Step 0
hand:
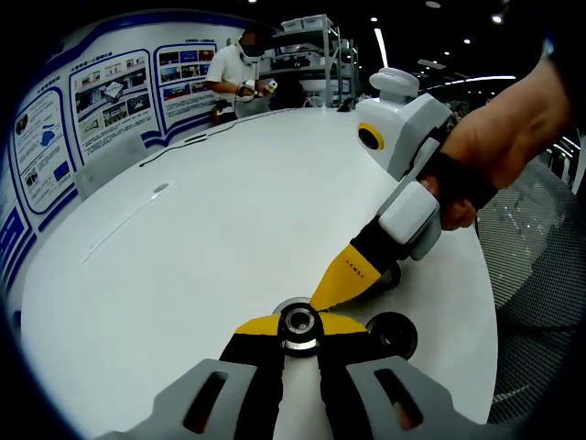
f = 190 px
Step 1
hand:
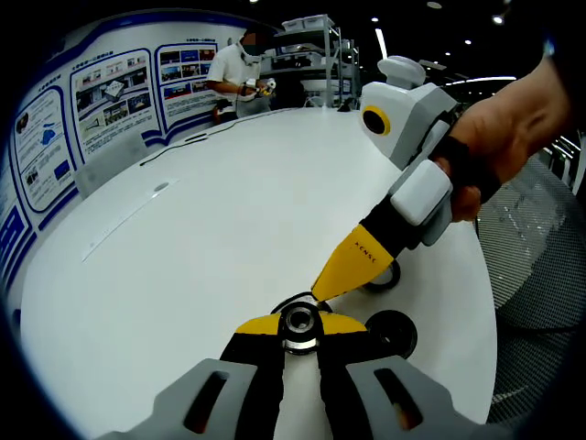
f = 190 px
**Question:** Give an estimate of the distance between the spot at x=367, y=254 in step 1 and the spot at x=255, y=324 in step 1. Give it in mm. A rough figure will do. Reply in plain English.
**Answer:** It's about 69 millimetres.

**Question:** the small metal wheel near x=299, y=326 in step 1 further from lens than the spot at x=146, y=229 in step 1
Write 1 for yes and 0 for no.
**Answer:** 0

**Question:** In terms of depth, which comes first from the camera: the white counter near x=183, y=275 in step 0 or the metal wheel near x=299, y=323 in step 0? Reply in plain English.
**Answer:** The metal wheel is nearer.

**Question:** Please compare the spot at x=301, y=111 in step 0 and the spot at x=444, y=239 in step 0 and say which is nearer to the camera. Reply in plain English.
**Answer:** Going with the spot at x=444, y=239 in step 0.

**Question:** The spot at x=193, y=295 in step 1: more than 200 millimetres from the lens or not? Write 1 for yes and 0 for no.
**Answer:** 0

